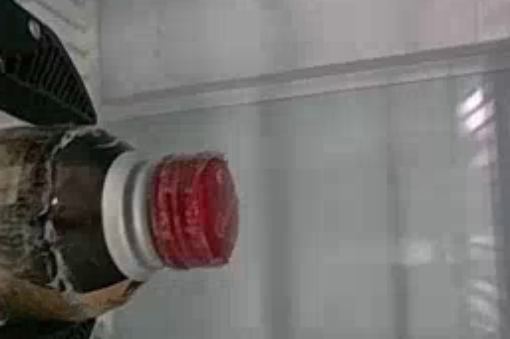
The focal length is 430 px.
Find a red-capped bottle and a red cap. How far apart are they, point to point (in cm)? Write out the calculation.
Red-capped bottle: pixel (38, 219), depth ≈ 13.4 cm
Red cap: pixel (193, 205), depth ≈ 12.6 cm
Gap across the image ≈ 5.0 cm
Depth gap = 13.4 - 12.6 = 0.8 cm
Distance = sqrt(gap across the image^2 + depth gap^2) = sqrt(5.0^2 + 0.8^2) = 5.1 cm
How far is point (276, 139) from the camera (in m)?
0.299
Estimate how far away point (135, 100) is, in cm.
31.1
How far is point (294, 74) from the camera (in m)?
0.281
